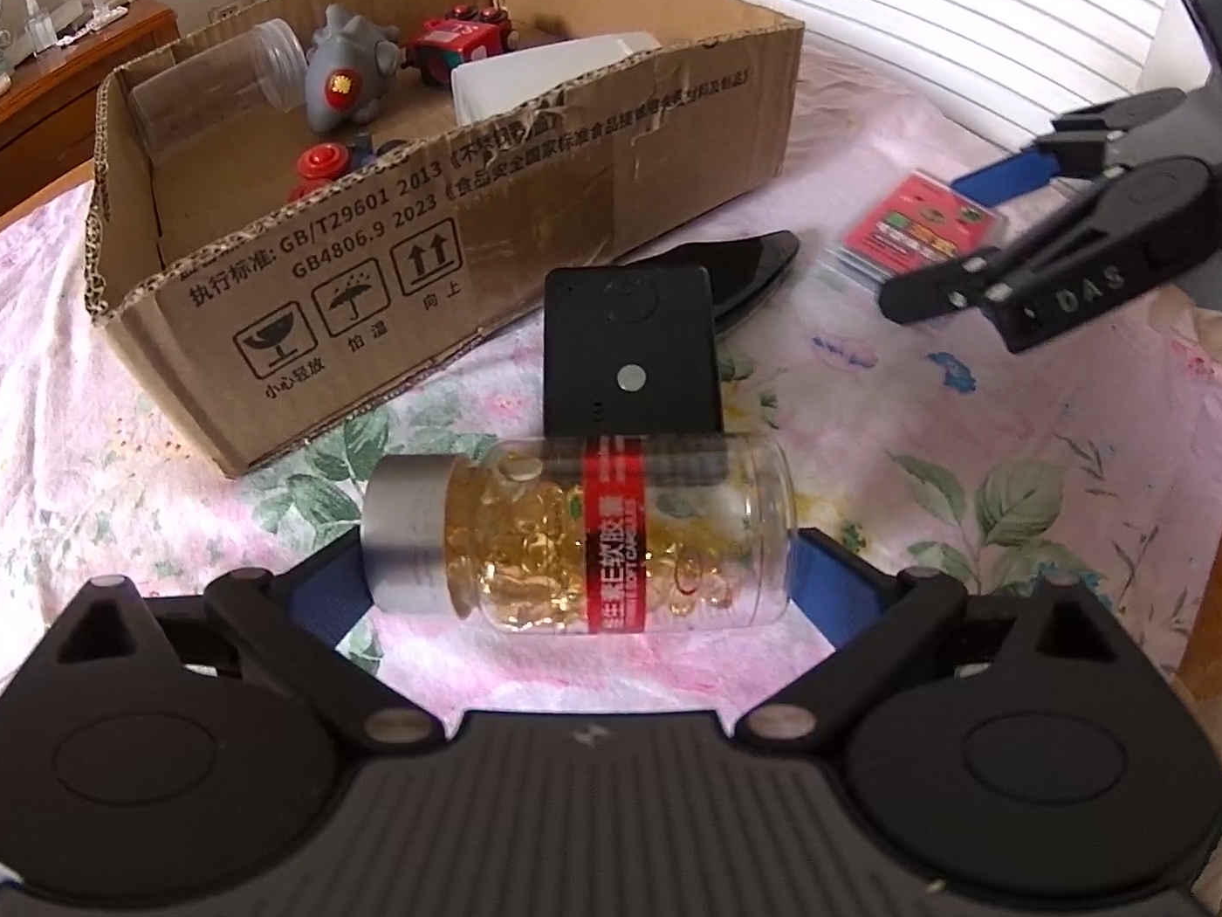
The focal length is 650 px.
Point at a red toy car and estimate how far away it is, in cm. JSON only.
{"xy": [468, 35], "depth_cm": 28.5}
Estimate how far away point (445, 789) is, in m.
0.05
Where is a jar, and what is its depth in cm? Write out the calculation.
Pixel: (614, 532)
Edges: (576, 438), (580, 633)
Size in pixels = sqrt((580 - 576)^2 + (633 - 438)^2) = 195 px
True size ≈ 4.1 cm
Distance from the camera = focal length * true size / size in pixels = 650 * 4.1 / 195 = 13.7 cm
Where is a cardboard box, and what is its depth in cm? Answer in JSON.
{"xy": [264, 319], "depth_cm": 15.2}
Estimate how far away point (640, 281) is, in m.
0.20
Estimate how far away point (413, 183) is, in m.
0.16
